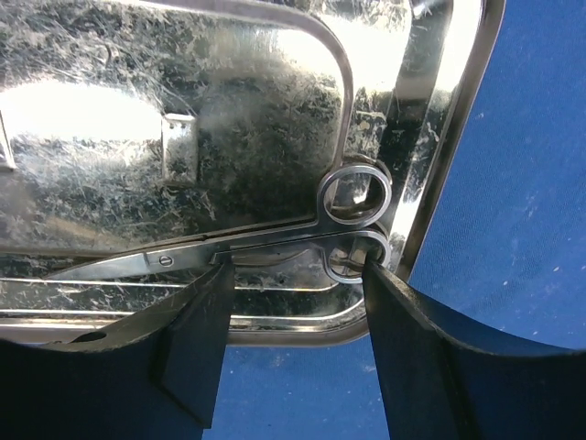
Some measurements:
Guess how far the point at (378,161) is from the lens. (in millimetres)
~135 mm
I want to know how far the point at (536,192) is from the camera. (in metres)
~0.151 m
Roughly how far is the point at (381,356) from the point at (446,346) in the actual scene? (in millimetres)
~54 mm
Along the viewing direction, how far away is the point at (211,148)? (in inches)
~4.9 in
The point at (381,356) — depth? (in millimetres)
~115 mm
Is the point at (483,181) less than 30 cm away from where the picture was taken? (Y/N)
Y
